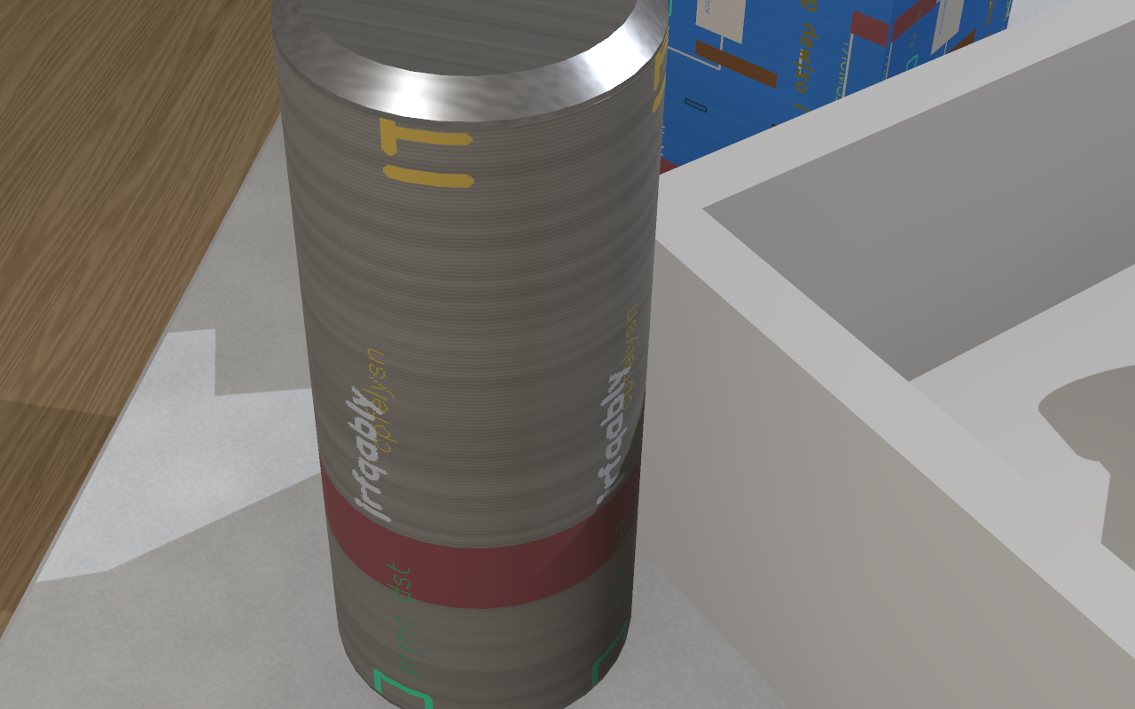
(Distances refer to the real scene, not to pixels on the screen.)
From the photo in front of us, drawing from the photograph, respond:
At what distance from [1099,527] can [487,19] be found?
17.7cm

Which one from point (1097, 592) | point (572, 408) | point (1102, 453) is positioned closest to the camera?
point (1097, 592)

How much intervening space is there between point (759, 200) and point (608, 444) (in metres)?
0.058

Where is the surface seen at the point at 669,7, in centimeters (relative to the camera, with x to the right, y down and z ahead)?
(2.3, -7.6, 39.6)

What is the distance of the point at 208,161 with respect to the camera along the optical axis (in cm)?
163.4

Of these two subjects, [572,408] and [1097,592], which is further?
[572,408]

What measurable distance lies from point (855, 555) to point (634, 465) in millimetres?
38

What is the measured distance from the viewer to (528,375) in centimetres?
25.3

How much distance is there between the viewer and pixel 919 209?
1.109 ft

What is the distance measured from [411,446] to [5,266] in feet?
4.399

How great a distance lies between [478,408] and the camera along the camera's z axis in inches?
10.05

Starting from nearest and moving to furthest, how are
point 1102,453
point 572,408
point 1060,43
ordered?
point 572,408 → point 1060,43 → point 1102,453

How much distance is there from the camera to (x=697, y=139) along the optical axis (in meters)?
0.413

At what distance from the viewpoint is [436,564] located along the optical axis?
11.01 inches

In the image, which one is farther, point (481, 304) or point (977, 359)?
point (977, 359)

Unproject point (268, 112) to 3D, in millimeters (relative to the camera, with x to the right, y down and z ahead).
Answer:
(-281, -228, 1692)

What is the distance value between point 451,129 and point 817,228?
11.6cm

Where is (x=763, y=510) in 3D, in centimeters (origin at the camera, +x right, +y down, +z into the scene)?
(3.2, 2.6, 29.8)

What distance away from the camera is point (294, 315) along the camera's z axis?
0.390 m

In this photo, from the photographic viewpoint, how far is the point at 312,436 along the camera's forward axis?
1.193 ft

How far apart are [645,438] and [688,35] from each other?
0.114m

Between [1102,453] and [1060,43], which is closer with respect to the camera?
[1060,43]

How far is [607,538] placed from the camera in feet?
0.950
